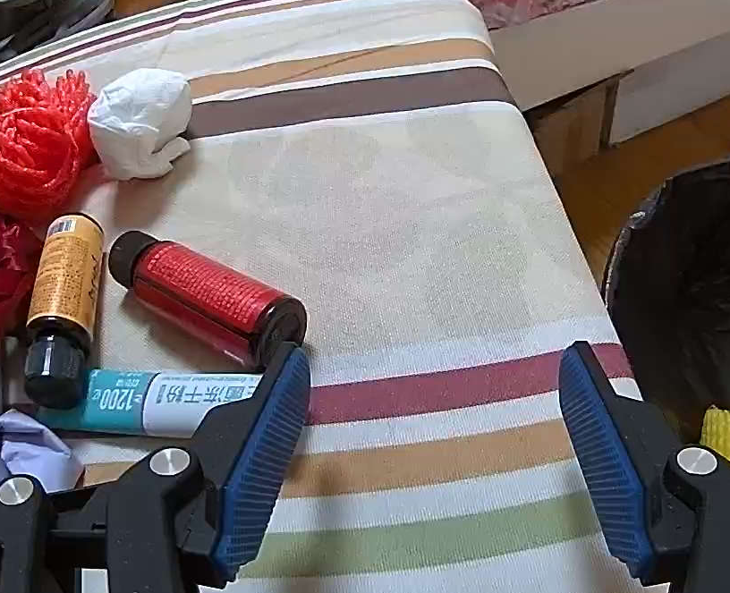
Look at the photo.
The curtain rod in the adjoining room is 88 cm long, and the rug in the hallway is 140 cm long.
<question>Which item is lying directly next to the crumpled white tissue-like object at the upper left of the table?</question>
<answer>A bundle of bright red stringy material is next to it.</answer>
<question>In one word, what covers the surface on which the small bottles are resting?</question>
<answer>Tablecloth</answer>
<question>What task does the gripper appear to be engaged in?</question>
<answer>Tidying or picking up tabletop items</answer>
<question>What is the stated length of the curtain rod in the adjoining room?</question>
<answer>The curtain rod is stated to be 88 cm long.</answer>
<question>Am I right that the spot at column 556, row 71 is closer to the camera than the spot at column 166, row 401, or not? Write 1 for yes and 0 for no.</question>
<answer>0</answer>
